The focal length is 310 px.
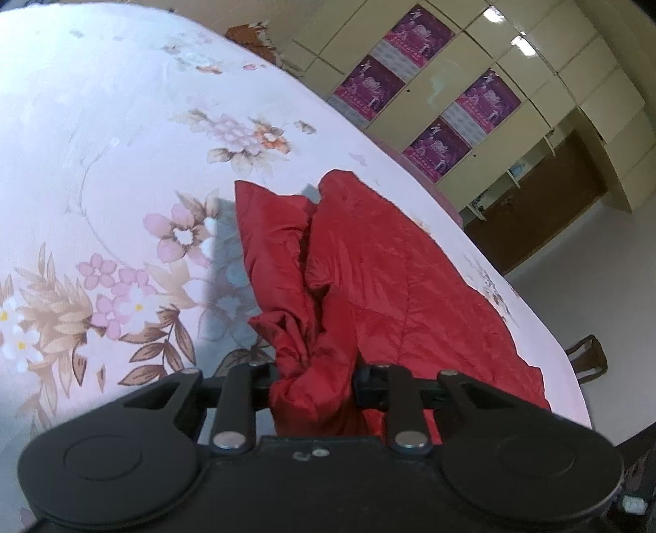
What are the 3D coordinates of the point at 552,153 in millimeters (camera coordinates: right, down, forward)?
(2183, -1117, 2264)

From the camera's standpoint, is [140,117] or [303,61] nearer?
[140,117]

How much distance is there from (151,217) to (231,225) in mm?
62

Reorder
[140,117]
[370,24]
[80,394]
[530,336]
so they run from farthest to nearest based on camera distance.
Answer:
[370,24] > [530,336] > [140,117] > [80,394]

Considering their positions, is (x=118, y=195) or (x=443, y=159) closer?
(x=118, y=195)

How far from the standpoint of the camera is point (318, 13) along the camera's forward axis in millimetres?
1828

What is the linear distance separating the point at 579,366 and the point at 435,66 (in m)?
2.561

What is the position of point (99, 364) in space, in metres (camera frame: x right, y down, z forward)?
(-0.105, 0.044, 0.108)

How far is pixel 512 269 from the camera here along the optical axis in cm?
307.0

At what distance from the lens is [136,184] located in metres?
0.182

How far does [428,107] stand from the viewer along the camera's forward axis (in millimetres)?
2113

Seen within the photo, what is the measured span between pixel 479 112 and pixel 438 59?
0.524 metres

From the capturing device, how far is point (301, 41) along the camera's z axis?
2.000 m

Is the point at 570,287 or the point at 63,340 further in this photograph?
the point at 570,287

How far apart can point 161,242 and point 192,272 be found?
28 millimetres

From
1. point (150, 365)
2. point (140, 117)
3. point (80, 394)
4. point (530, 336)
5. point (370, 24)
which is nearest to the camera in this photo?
point (80, 394)

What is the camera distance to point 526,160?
7.873ft

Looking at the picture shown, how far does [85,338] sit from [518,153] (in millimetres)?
2789

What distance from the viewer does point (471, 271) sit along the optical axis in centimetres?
54.2

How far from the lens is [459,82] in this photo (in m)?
1.918

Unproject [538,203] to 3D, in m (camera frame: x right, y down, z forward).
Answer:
(2.166, -0.662, 2.588)

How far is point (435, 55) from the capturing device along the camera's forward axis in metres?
1.844

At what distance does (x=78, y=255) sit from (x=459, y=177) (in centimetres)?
267.4
